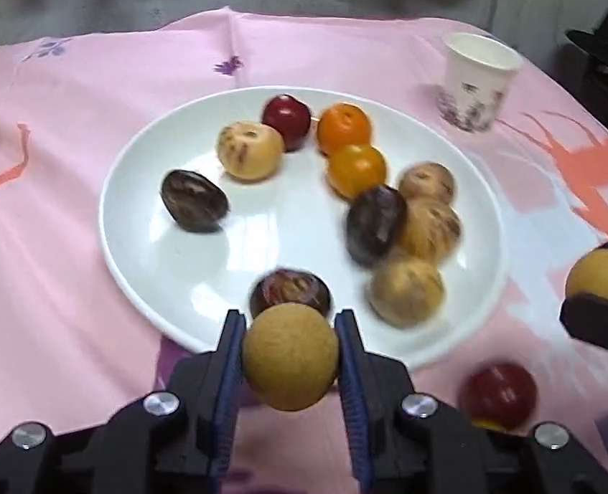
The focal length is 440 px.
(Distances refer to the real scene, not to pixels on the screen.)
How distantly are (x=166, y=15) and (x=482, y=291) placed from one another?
897 mm

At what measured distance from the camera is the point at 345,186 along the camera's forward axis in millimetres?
291

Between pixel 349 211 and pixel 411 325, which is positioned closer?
pixel 411 325

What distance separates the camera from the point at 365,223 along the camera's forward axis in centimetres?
24.6

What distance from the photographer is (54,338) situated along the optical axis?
0.671 ft

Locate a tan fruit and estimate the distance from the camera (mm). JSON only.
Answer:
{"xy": [289, 356], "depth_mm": 103}

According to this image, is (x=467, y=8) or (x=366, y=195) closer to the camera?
(x=366, y=195)

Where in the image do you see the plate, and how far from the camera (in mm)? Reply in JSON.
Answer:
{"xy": [174, 256], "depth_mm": 255}

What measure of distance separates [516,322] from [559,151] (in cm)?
22.1

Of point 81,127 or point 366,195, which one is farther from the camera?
point 81,127

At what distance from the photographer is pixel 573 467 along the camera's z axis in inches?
2.33

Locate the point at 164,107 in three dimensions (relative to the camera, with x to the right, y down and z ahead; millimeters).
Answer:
(-119, -118, 349)

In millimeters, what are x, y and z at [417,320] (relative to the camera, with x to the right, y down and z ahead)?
(59, 39, 223)

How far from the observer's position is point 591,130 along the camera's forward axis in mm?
412

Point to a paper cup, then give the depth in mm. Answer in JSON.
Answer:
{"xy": [478, 80], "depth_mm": 334}

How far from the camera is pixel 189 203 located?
24.6cm

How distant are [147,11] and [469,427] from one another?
99.1cm

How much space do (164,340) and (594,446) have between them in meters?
0.25

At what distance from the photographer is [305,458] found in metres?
0.19

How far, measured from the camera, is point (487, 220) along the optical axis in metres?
0.28
